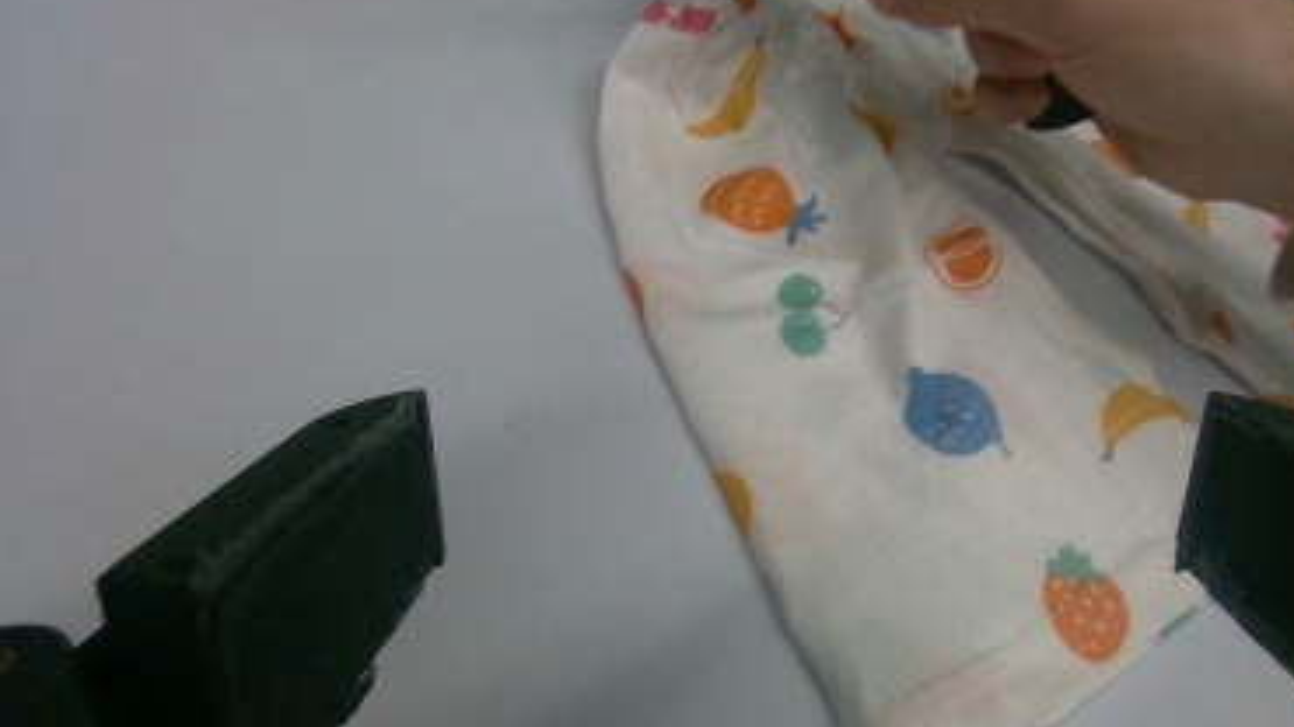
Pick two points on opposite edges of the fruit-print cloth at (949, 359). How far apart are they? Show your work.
Physical size ~ 26.1 cm
Edges: (649, 7), (1175, 624)
Apparent size = sqrt((1175 - 649)**2 + (624 - 7)**2) = 811 px
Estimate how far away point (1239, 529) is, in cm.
8.0
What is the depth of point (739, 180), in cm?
25.1
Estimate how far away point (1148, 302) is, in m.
0.28
